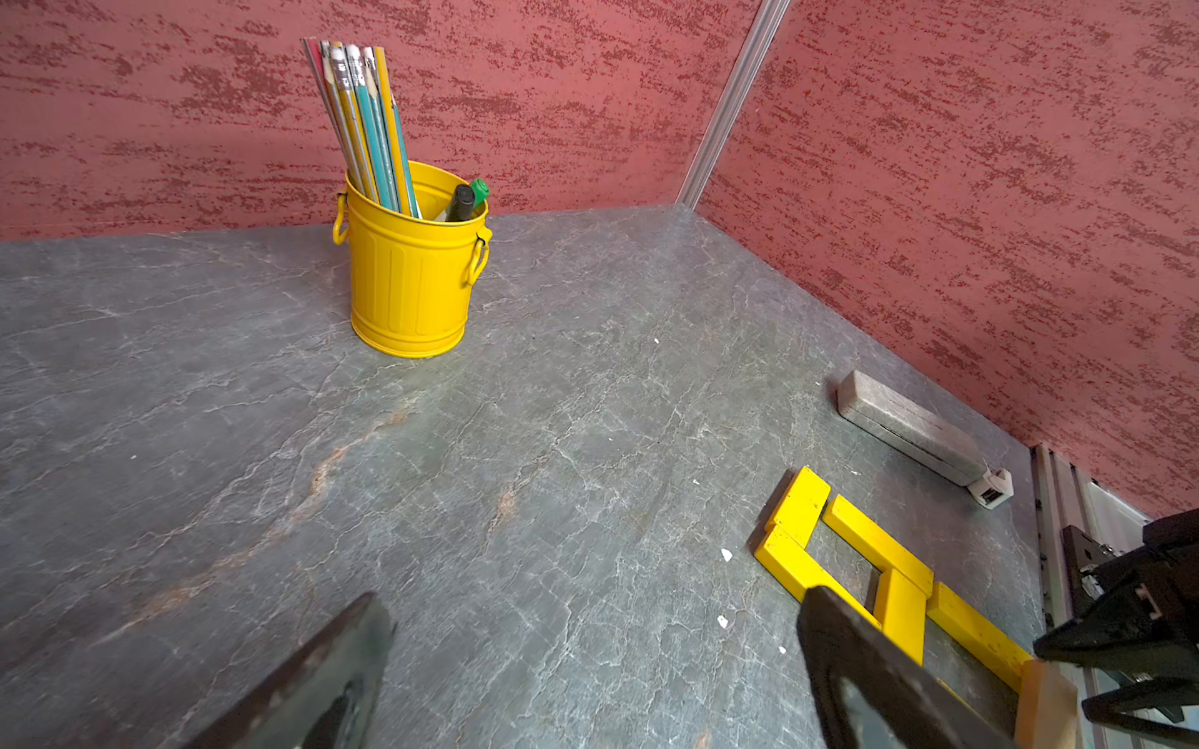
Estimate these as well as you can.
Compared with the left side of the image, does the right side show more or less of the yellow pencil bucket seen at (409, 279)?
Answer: less
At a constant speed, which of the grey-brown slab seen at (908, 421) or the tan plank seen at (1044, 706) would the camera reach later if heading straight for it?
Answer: the grey-brown slab
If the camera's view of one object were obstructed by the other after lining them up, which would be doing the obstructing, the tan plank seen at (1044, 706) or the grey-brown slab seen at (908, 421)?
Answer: the tan plank
